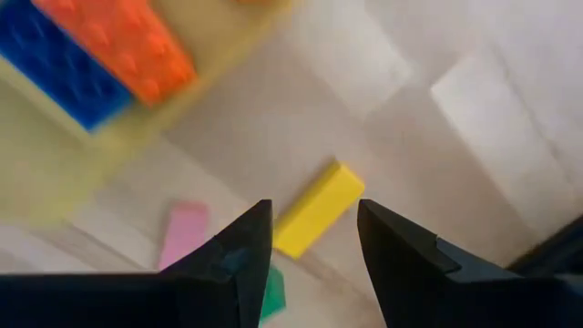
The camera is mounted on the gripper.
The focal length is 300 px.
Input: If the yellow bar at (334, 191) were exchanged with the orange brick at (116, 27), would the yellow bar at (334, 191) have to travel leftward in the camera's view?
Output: yes
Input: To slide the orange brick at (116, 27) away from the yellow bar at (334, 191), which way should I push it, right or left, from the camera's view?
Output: left
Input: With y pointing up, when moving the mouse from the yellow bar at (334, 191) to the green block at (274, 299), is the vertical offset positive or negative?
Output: negative
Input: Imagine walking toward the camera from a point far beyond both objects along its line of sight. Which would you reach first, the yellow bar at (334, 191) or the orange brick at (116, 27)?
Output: the yellow bar
